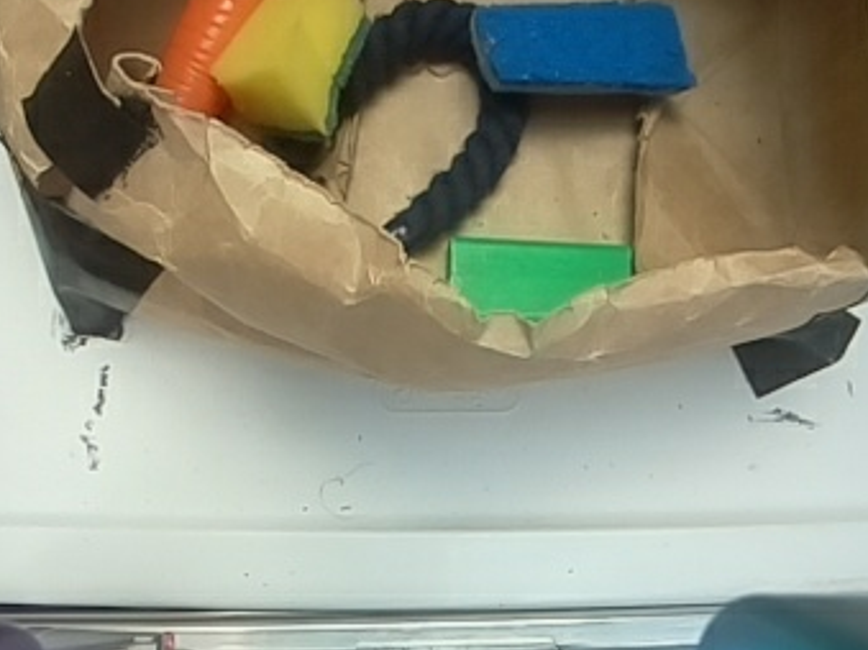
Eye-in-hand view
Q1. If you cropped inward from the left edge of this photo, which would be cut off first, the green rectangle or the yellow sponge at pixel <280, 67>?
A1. The yellow sponge.

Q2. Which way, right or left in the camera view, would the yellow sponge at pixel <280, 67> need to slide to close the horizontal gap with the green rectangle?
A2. Right.

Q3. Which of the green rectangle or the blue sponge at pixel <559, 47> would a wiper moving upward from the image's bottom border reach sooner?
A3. The green rectangle.

